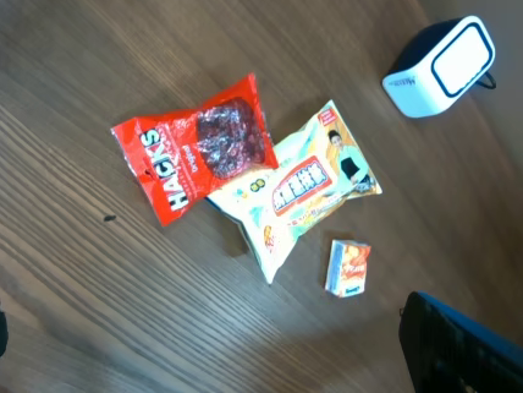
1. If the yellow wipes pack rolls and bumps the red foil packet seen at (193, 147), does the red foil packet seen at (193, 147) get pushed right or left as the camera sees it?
Left.
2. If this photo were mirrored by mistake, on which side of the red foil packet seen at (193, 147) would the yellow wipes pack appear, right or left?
Left.
